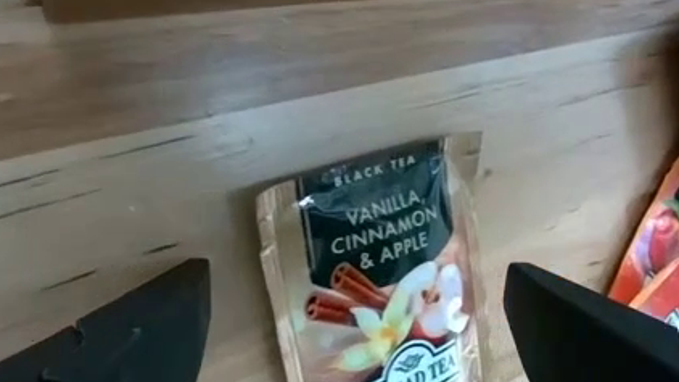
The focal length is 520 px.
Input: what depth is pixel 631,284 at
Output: About 18.3 centimetres from the camera.
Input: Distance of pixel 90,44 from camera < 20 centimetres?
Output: yep
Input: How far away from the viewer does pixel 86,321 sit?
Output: I'd say 7.2 centimetres.
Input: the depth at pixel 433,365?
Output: The camera is 14.3 centimetres from pixel 433,365.
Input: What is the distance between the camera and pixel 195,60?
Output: The camera is 10.3 centimetres from pixel 195,60.
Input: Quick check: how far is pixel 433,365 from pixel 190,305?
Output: Roughly 7.9 centimetres in a straight line.
